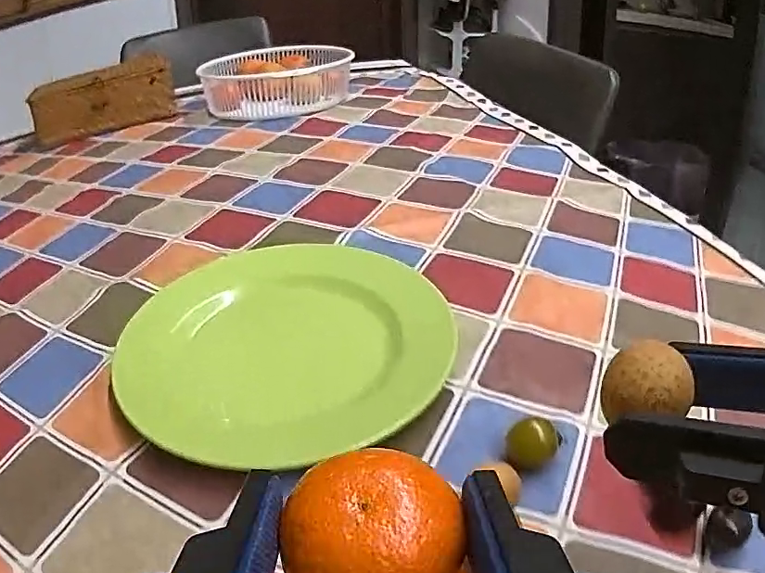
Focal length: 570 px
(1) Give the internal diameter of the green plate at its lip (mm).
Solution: 194
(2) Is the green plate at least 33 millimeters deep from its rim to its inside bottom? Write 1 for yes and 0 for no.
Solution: 0
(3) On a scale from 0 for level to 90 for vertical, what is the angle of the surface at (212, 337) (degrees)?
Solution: 6
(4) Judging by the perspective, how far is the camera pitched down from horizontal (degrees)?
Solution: 33
